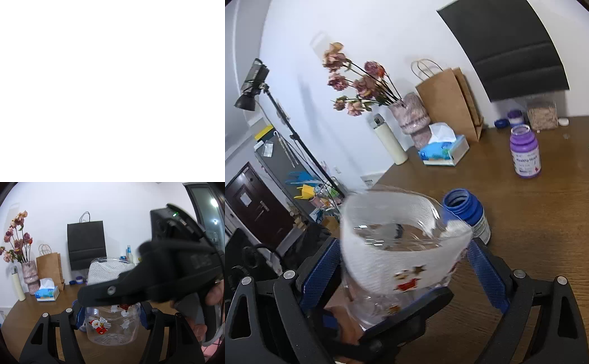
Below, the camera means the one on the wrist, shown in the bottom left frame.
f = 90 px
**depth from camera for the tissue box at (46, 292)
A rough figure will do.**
about 36 cm

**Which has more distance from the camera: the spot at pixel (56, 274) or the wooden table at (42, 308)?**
the spot at pixel (56, 274)

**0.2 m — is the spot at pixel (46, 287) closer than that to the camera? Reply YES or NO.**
NO

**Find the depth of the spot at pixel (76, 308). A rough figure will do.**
about 8 cm

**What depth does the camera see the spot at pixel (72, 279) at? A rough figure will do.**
about 64 cm

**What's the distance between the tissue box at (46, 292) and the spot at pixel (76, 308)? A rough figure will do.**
about 42 cm

